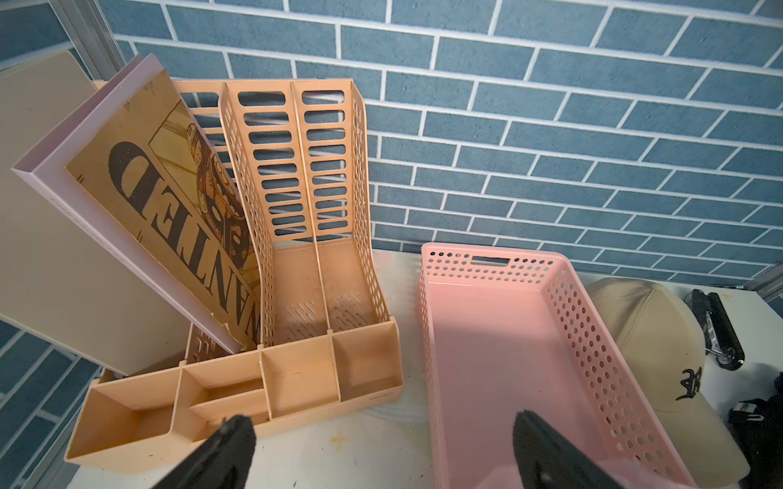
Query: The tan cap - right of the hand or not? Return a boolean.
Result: true
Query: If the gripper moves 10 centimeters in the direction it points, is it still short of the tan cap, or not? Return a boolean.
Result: true
